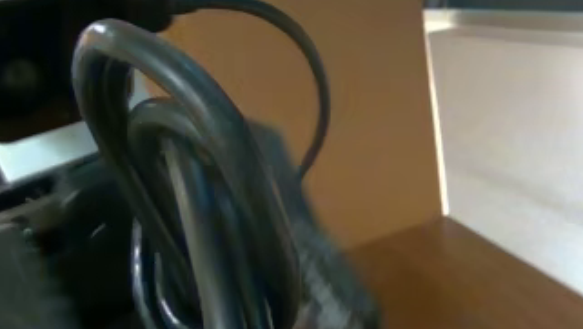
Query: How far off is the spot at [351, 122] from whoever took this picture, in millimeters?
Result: 1055 mm.
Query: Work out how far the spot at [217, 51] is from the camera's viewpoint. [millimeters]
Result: 929 mm.
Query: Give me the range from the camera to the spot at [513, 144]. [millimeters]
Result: 921 mm.
